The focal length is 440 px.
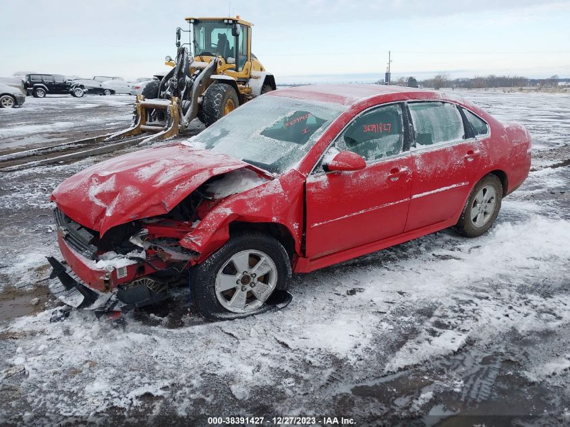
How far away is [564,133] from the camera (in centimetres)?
1285

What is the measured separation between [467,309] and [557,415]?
1089 millimetres

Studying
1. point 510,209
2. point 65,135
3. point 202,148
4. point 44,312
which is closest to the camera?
point 44,312

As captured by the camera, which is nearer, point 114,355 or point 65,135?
point 114,355

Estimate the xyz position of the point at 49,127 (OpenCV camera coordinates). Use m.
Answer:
(-7.66, -2.79, 14.24)

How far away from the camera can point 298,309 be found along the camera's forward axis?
3385 mm

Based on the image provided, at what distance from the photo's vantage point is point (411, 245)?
182 inches

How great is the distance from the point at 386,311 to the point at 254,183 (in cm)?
141

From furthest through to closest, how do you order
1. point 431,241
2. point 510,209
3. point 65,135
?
point 65,135 > point 510,209 > point 431,241

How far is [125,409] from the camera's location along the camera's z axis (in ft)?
7.86

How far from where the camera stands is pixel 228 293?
127 inches

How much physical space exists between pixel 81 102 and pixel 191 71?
60.0 feet

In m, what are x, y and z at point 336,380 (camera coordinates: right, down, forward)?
(0.31, 1.00, 2.64)

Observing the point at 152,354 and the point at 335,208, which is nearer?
the point at 152,354

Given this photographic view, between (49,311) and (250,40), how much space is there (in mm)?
11582

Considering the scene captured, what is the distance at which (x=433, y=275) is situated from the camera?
13.0 feet

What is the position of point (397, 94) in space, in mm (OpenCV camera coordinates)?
(1013, -1068, 3939)

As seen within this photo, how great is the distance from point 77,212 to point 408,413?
2477 millimetres

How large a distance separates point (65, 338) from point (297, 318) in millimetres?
1607

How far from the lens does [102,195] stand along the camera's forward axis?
3.06 meters

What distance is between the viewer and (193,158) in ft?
11.2

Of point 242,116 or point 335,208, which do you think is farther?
point 242,116

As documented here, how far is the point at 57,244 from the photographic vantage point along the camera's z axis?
452cm
